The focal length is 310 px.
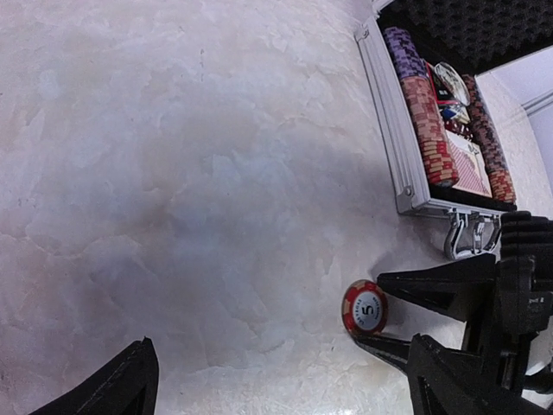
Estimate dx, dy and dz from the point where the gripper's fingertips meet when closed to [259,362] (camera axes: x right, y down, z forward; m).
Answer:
(-0.011, 0.034, 0.058)

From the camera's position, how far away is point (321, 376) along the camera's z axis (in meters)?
0.165

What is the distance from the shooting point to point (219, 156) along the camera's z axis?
0.584ft

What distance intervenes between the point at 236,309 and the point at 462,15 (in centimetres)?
36.5

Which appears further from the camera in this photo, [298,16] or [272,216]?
[298,16]

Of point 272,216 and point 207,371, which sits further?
point 272,216

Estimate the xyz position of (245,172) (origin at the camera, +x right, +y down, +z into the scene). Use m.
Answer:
(-0.019, -0.021, 0.183)

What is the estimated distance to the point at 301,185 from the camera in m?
0.198

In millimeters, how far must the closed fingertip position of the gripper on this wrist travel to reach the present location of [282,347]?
72

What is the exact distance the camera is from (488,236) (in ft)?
0.976

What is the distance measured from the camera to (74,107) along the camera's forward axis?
145mm

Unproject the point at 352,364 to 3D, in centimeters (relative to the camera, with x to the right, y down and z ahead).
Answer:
(4.8, 10.1, 17.6)

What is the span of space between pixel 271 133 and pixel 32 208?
0.153 metres

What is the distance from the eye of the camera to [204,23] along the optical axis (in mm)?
204

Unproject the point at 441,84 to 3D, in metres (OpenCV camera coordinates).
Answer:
(0.174, -0.131, 0.275)

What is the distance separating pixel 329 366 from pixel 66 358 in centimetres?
14.8

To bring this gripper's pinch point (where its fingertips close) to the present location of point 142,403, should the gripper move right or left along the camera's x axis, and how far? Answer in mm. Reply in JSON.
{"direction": "left", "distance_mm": 46}

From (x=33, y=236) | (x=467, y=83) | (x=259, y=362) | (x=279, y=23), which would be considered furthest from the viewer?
(x=467, y=83)

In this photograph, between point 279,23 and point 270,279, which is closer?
point 270,279

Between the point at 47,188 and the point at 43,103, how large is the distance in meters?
0.055

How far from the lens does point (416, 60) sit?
245mm

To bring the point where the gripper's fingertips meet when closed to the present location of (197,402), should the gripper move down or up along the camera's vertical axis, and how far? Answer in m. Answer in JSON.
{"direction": "down", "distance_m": 0.049}

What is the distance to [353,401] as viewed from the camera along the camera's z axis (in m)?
0.168

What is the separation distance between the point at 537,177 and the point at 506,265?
2.079 ft

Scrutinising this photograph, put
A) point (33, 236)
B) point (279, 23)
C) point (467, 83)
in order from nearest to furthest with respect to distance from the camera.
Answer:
point (33, 236) < point (279, 23) < point (467, 83)

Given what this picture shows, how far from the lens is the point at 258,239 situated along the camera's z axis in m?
0.174

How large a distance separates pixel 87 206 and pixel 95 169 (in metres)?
0.021
